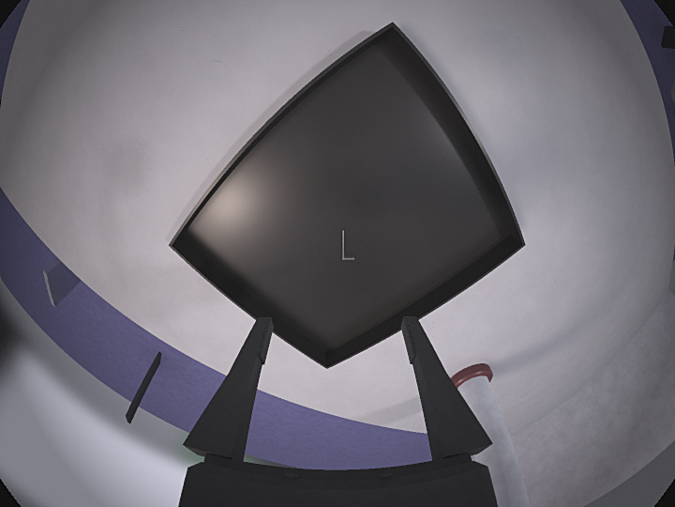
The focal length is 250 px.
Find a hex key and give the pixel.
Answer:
(343, 246)

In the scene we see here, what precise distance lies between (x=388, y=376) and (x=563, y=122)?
0.444 m

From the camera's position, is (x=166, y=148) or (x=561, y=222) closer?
(x=166, y=148)

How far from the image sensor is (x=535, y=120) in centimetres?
18.4

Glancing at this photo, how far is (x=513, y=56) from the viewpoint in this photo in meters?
0.153

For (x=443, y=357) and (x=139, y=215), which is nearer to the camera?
(x=139, y=215)

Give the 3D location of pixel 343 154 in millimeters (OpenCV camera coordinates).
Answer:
(5, -88, 212)

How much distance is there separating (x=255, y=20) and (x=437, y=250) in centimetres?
29.5

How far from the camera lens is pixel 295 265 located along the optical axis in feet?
0.883

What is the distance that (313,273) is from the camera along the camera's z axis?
274mm

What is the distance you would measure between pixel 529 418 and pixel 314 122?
1138 millimetres

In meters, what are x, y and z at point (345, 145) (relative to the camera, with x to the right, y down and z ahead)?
(0.007, -0.095, 0.208)

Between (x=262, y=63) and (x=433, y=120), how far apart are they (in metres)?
0.162

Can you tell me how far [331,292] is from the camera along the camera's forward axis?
0.287m

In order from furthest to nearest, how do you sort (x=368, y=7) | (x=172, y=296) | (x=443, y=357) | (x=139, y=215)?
1. (x=443, y=357)
2. (x=172, y=296)
3. (x=139, y=215)
4. (x=368, y=7)

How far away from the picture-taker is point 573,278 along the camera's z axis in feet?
0.941

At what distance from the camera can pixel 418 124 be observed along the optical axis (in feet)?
0.644

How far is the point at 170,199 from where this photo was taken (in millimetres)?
232

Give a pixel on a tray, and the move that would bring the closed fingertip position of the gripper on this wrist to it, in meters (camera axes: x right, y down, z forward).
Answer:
[362,181], offset (0.023, -0.110, 0.070)
